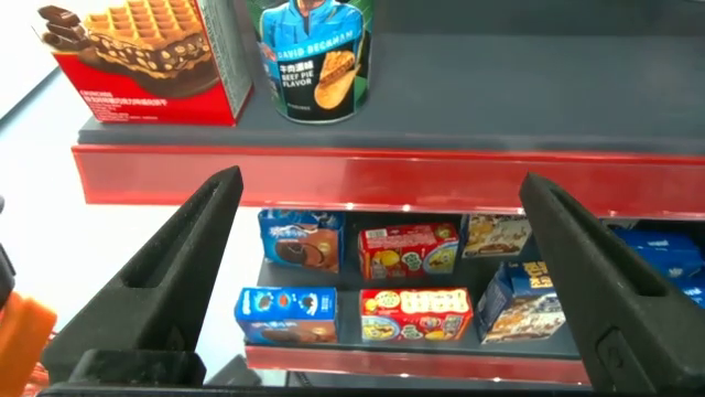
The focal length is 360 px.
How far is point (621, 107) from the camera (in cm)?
23.1
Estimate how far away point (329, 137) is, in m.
0.218
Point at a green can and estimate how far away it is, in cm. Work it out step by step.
Position in the image: (317, 61)
Edge pixels: (262, 61), (369, 61)
Span in pixels = 369 - 262 = 107 px
Physical span: about 6.1 cm
Depth = focal length * physical span / span in pixels = 360 * 6.1 / 107 = 20.5 cm
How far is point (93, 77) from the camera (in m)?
0.204
